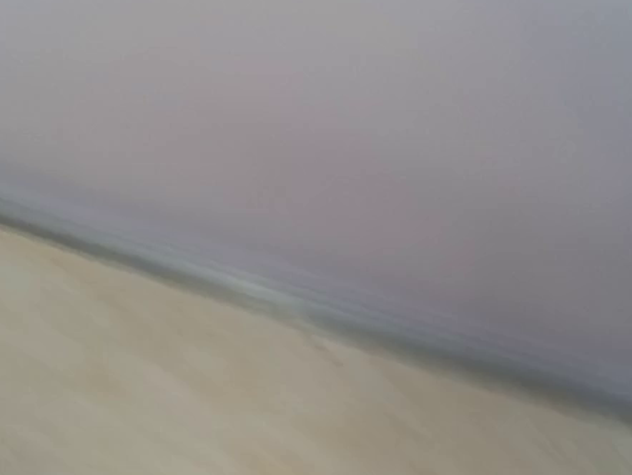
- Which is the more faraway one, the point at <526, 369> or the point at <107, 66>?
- The point at <526, 369>
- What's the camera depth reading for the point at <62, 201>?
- 56.0 cm
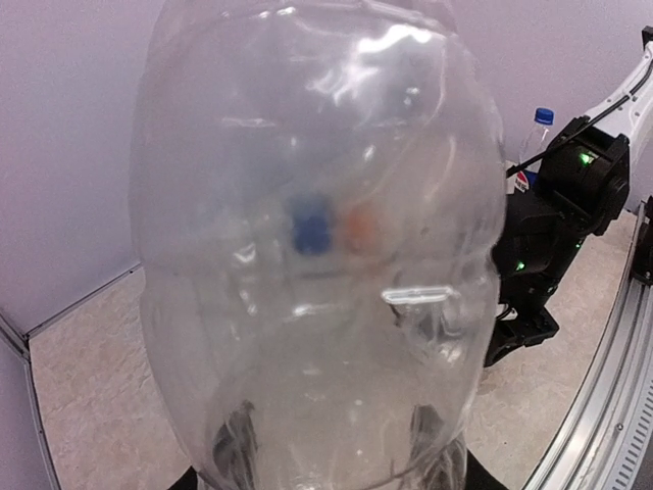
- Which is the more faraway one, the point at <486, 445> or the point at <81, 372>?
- The point at <81, 372>
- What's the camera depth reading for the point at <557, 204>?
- 26.0 cm
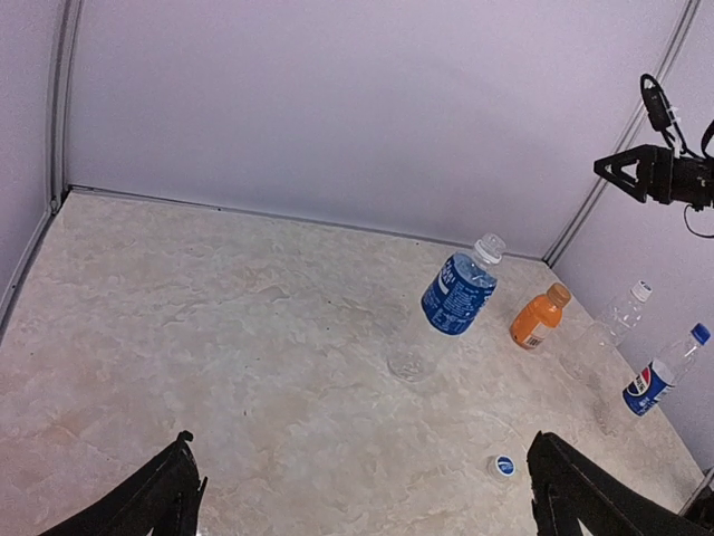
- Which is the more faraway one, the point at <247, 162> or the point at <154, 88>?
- The point at <247, 162>
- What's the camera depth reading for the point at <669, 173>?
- 34.5 cm
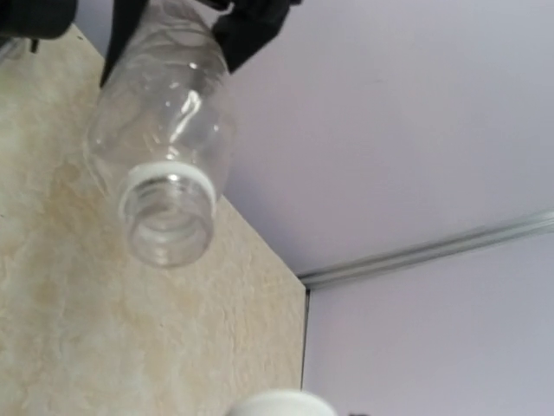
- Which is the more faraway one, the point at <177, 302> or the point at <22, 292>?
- The point at <177, 302>
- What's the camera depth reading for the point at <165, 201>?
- 12.5 cm
